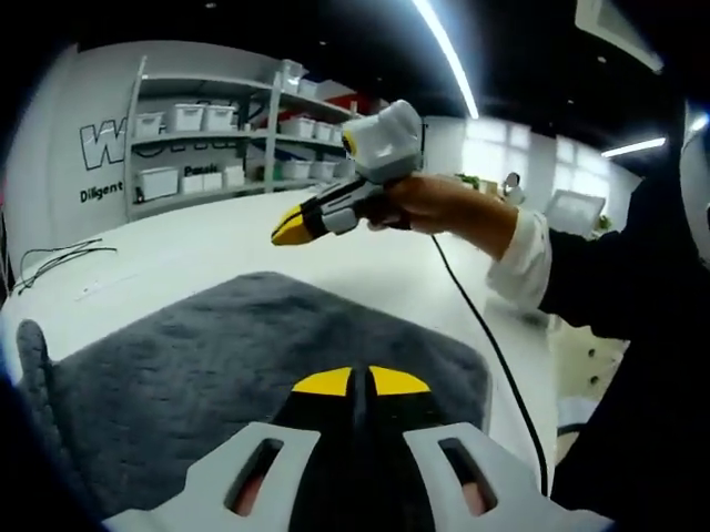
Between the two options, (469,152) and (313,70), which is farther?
(469,152)

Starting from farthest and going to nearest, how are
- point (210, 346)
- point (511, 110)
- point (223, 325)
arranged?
1. point (511, 110)
2. point (223, 325)
3. point (210, 346)

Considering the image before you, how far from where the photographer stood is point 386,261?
413 millimetres

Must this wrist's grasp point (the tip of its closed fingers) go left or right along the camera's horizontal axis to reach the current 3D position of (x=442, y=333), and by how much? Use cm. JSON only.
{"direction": "right", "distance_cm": 9.2}

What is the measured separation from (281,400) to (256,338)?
7.6cm

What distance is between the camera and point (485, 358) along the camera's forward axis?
7.73 inches

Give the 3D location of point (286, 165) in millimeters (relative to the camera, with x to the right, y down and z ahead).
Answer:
(-976, -1347, 2875)

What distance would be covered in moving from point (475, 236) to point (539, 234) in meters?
0.08

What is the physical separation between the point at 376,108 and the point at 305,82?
8.520 feet

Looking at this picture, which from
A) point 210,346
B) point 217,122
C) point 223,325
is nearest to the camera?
point 210,346

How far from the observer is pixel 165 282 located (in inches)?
10.54

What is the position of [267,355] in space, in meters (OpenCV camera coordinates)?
(-0.079, 0.078, 0.183)

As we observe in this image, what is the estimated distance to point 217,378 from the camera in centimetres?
14.8

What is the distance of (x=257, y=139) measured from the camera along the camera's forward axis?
2.58 m

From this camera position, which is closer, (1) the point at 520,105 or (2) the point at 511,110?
(1) the point at 520,105

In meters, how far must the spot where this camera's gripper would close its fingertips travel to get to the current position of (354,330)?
0.10

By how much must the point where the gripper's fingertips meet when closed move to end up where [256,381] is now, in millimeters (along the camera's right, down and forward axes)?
(-77, 40, 30)

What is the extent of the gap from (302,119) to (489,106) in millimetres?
4484

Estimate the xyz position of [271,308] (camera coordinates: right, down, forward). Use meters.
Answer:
(-0.098, 0.048, 0.248)

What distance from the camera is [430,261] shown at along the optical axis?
0.43 meters

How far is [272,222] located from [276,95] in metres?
2.28

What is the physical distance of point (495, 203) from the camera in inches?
8.83

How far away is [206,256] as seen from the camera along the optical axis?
0.37 metres

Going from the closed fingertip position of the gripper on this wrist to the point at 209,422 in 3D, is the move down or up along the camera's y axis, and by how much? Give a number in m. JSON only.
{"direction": "down", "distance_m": 0.058}

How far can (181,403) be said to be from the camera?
4.50 inches

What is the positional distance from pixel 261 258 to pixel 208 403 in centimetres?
28.5

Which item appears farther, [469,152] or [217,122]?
[469,152]
